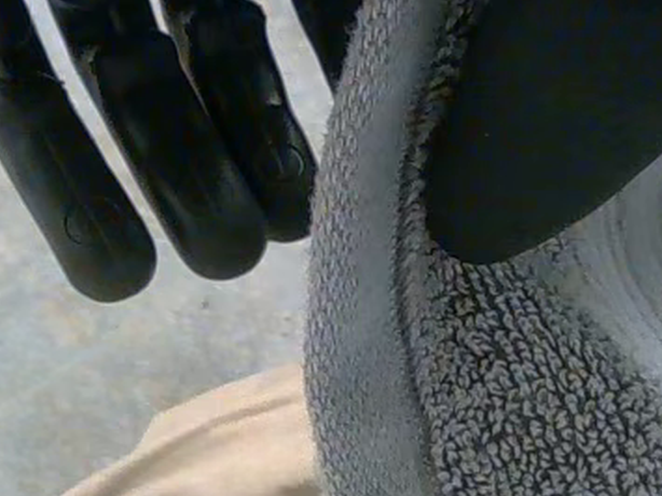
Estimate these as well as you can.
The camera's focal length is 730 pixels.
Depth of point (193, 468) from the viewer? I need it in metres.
roughly 0.430 m

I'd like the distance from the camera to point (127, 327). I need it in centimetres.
roughly 58.8 cm

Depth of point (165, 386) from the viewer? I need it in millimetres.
roughly 601 mm

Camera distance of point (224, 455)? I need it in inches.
roughly 16.7 in

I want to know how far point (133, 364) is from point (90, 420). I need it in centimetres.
roughly 5.7 cm

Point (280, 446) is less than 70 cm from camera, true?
yes

